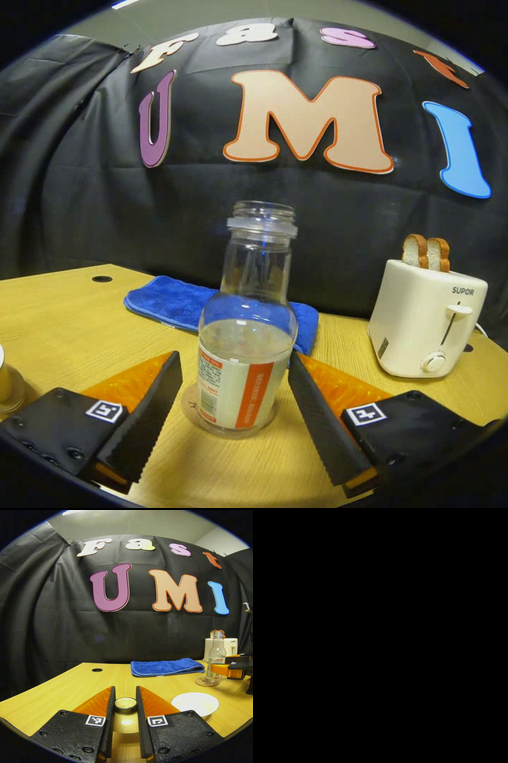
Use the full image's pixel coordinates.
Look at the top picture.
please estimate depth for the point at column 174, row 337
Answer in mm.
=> 298 mm
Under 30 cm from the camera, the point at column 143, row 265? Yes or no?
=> no
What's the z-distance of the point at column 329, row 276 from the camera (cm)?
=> 44.6 cm
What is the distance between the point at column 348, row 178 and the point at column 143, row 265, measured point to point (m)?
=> 0.600 m
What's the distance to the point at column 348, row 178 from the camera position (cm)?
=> 40.2 cm
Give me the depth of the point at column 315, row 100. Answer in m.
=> 0.389 m
